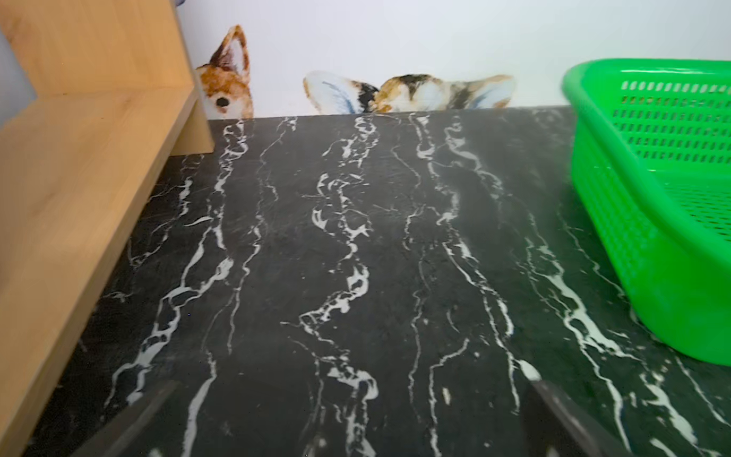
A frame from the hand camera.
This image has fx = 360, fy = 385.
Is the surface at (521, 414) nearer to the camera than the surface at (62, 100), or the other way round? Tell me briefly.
Looks like the surface at (521, 414).
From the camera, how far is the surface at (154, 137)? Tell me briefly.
About 26.4 centimeters.
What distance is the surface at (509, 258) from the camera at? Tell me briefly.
That's 28.5 centimeters.
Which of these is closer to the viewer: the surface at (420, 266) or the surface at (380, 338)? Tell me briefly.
I'd say the surface at (380, 338).
